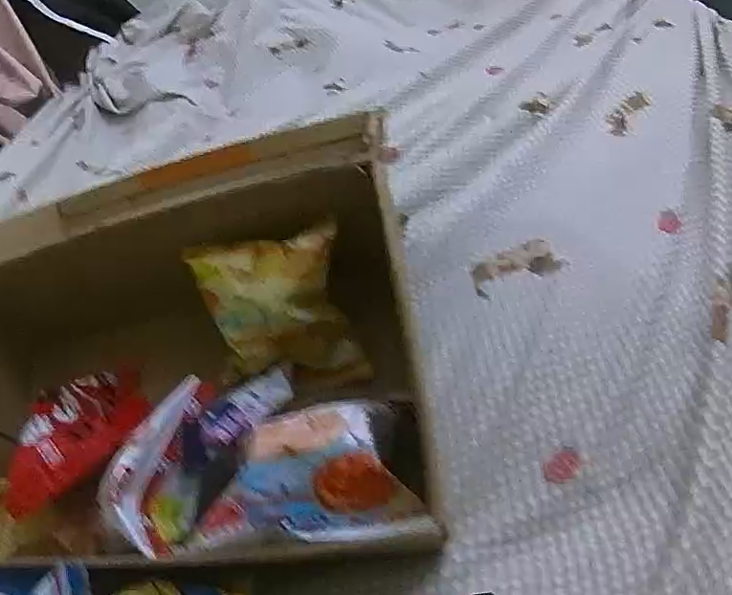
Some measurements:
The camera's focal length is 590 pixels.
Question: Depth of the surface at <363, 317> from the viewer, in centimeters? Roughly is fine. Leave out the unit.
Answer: 36

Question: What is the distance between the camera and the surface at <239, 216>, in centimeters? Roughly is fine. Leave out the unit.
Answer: 31

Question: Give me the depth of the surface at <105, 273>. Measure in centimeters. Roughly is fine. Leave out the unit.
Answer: 33

